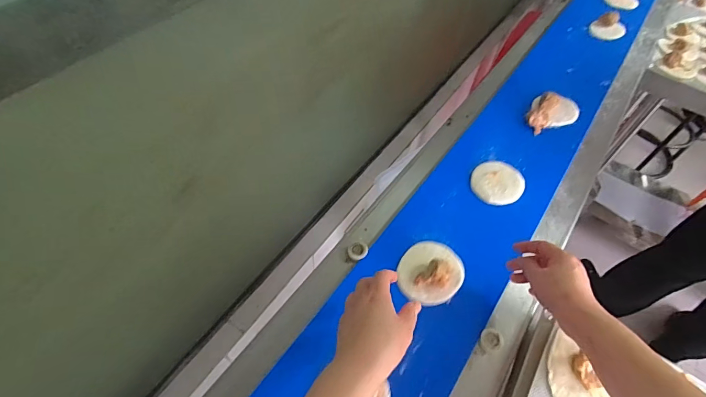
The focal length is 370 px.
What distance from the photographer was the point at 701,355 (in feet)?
4.156

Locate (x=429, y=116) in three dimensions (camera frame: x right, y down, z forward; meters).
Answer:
(0.301, -0.322, 1.462)

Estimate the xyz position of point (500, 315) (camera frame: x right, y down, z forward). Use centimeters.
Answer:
(21.2, 16.7, 53.4)

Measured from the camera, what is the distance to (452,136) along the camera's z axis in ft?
2.459

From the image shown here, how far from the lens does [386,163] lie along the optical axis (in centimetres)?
131.5

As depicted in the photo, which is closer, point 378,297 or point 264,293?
point 378,297

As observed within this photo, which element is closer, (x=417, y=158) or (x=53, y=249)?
(x=417, y=158)

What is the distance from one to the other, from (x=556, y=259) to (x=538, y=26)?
812mm

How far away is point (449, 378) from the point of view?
488 millimetres

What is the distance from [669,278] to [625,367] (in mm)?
1165

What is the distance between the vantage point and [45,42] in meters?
1.651

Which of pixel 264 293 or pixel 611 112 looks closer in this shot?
pixel 611 112

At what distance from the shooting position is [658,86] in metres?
1.065

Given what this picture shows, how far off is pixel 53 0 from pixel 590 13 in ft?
6.881

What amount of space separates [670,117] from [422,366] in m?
2.011

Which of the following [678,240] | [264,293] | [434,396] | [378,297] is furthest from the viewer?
[678,240]

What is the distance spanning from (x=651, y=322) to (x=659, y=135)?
940 mm

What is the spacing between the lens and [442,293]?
54.9 centimetres

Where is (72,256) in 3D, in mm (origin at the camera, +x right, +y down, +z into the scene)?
(-1009, 208, 1338)

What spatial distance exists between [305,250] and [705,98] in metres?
1.168

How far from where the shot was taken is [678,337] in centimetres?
135.1

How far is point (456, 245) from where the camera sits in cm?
60.4

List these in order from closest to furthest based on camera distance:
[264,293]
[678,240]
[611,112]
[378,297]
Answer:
[378,297]
[611,112]
[264,293]
[678,240]
